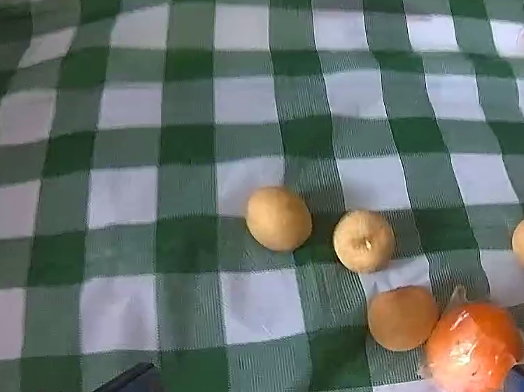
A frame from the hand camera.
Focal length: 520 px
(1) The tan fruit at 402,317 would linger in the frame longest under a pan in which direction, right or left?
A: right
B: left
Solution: A: right
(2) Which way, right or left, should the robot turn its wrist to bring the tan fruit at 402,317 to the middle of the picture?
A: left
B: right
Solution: B: right
